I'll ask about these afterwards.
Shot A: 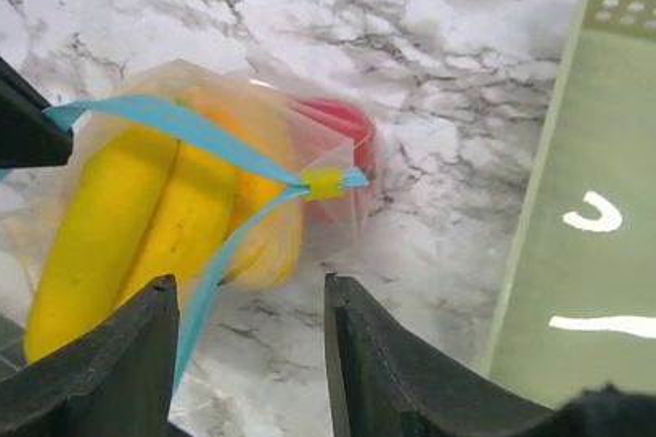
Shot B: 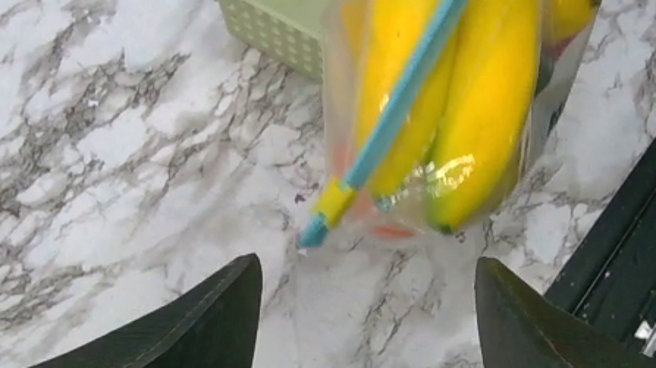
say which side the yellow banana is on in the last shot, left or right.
right

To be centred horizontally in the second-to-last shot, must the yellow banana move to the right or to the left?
right

